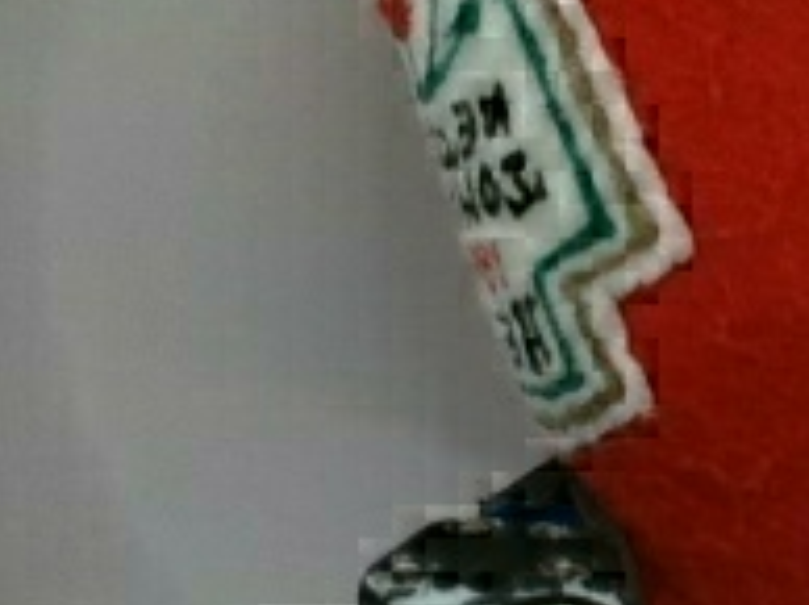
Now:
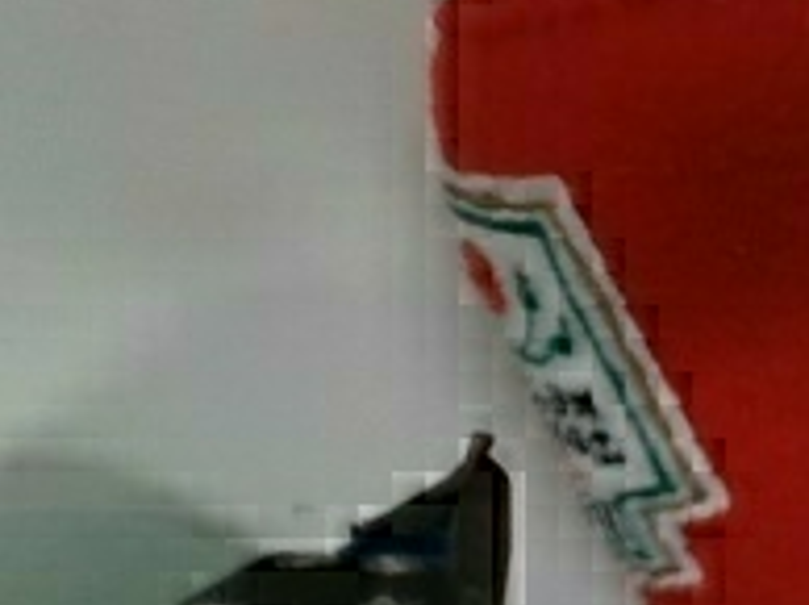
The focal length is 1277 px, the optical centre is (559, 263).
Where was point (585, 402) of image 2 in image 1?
moved
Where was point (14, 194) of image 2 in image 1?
out of view
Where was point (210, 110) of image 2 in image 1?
out of view
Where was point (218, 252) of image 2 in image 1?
out of view
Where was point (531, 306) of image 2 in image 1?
moved
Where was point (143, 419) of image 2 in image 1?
out of view
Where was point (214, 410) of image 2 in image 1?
out of view
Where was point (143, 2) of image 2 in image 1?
out of view
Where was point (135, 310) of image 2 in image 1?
out of view
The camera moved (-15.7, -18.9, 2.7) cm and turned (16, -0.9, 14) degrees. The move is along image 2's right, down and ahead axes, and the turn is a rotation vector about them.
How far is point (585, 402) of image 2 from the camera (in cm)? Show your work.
Match in image 1: it moved, so can't triangulate
Depth by eye ≈ 19.8 cm
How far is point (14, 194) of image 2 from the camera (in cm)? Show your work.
Match in image 1: out of view, so can't triangulate
Depth by eye ≈ 19.9 cm
